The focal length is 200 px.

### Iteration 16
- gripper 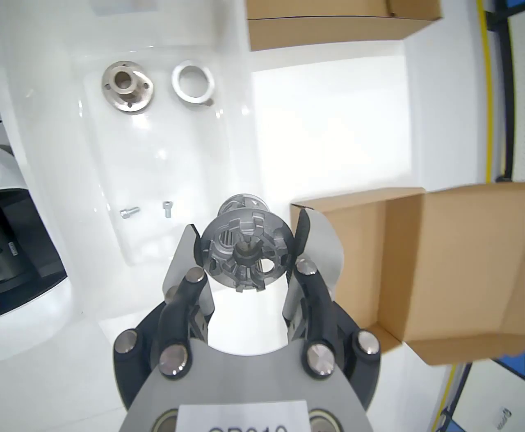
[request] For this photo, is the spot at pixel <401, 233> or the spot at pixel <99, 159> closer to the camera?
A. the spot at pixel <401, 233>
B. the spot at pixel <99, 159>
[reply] B.
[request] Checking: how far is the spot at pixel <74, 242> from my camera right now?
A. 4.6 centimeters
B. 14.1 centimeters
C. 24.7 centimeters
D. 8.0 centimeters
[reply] C.

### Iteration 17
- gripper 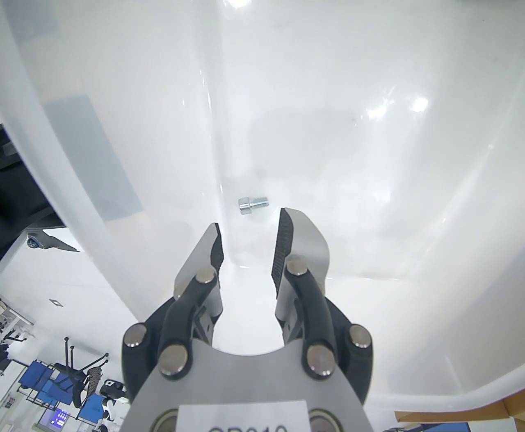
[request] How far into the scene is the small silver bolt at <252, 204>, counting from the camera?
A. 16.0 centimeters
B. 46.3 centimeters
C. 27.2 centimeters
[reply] A.
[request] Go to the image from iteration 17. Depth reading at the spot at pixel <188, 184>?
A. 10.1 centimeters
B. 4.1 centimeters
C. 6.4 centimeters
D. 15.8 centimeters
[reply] D.
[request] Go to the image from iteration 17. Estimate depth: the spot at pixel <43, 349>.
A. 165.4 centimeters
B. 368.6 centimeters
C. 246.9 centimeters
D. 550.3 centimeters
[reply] C.

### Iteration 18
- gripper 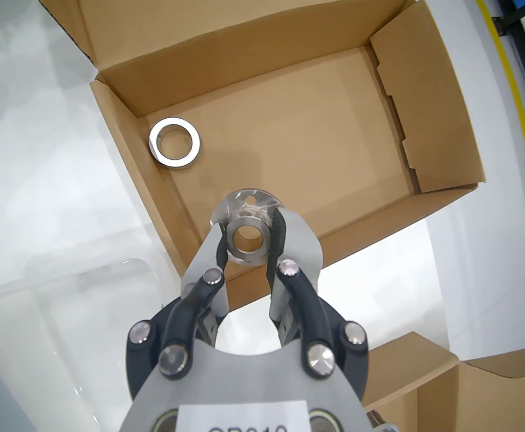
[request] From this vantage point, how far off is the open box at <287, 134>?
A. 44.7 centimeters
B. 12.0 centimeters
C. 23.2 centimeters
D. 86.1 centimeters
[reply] C.
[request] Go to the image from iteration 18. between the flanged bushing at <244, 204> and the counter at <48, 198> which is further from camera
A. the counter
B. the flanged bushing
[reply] A.
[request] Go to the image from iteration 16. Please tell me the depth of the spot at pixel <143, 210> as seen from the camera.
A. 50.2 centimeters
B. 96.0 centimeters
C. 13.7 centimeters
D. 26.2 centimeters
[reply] D.
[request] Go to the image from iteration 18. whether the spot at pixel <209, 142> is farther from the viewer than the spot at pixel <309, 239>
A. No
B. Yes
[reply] B.
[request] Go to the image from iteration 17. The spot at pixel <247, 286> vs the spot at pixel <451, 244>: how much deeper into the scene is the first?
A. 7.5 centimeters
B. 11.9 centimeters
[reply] A.
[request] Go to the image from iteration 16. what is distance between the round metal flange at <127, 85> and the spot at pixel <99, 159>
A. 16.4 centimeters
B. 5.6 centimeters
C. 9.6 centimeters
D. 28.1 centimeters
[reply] C.
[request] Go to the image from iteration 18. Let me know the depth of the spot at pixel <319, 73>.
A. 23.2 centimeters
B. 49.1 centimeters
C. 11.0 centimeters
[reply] A.
